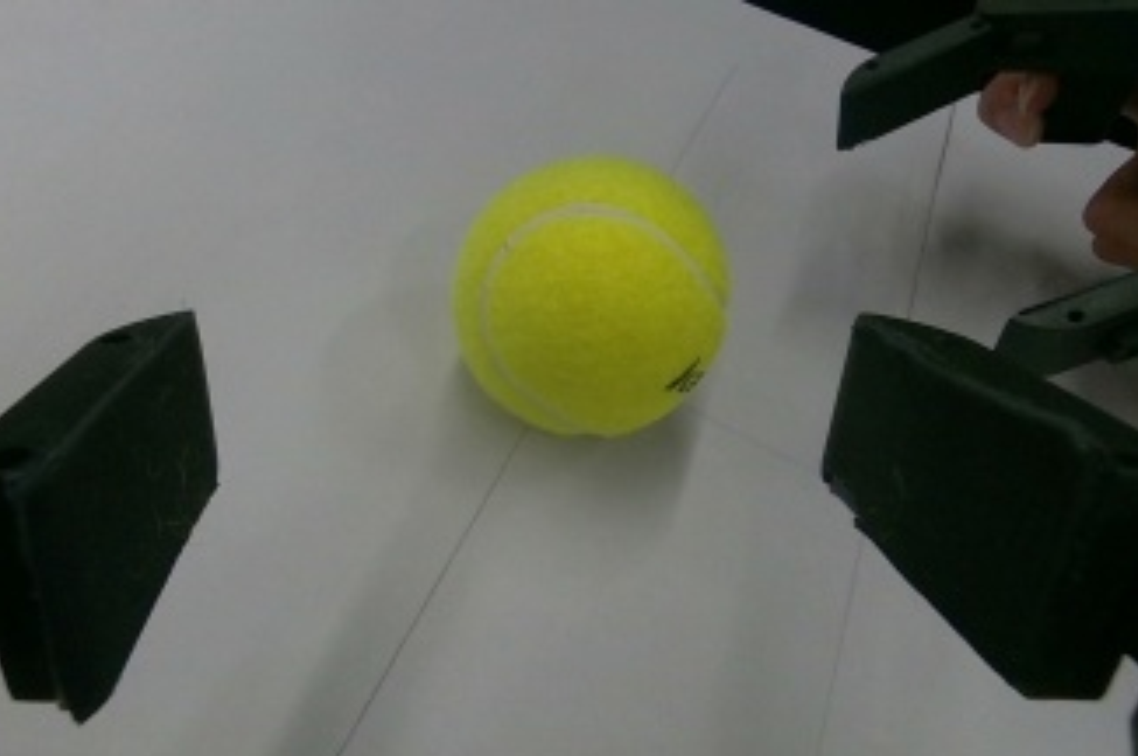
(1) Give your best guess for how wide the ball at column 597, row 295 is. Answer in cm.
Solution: ~6.0 centimetres
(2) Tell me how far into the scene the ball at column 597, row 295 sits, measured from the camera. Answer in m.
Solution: ~0.155 metres
